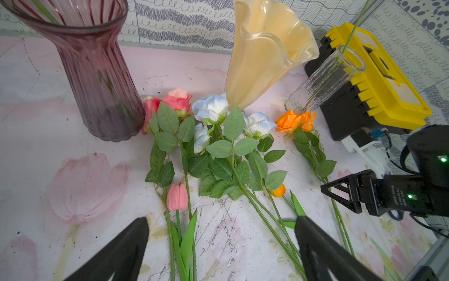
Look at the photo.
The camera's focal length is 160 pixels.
What is the true 3D distance from the purple vase located at (91, 20) to the pink tulip located at (176, 196)? Report lengths in cm. Round it. Return JSON. -> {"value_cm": 25}
